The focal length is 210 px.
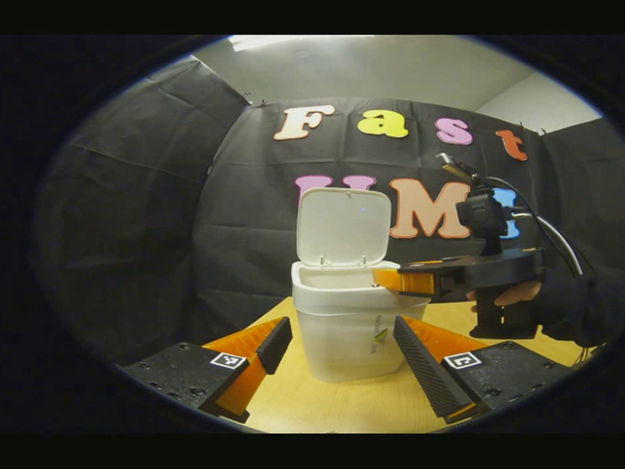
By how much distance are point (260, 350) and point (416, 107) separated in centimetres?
119.2

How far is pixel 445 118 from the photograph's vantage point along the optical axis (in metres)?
0.721

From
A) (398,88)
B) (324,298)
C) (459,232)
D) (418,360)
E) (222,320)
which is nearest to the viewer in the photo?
(418,360)

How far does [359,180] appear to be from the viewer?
75.4cm

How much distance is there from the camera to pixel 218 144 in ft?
2.845

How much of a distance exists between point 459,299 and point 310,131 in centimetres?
107.1

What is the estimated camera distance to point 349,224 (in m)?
0.419

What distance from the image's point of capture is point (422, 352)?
7.8 centimetres

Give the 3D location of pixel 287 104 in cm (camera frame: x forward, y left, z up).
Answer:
(90.7, 17.1, 79.7)

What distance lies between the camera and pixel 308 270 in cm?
41.5

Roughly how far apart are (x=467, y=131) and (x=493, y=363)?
1137 mm

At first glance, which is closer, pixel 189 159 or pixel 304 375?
pixel 304 375

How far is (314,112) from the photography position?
0.864m

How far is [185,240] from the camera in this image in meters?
0.820

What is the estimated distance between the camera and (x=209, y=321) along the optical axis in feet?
2.783

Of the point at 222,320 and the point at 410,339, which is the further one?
the point at 222,320

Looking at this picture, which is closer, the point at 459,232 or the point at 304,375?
the point at 304,375

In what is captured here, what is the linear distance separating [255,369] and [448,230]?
0.807m

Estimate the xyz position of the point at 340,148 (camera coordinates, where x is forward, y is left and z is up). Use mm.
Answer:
(795, -105, 412)

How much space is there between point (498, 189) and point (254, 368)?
39.45 inches

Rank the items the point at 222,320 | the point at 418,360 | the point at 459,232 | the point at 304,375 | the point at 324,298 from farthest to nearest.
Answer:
the point at 222,320
the point at 459,232
the point at 304,375
the point at 324,298
the point at 418,360

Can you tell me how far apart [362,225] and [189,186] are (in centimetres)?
76.9

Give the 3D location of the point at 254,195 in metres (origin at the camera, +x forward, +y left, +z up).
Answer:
(0.838, 0.252, 0.188)
